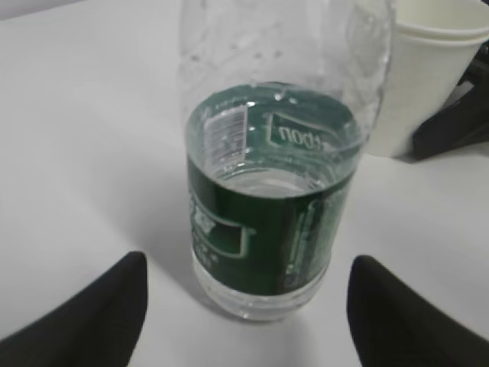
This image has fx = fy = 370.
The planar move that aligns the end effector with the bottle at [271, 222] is 0.6 centimetres to the right and 2.0 centimetres up.
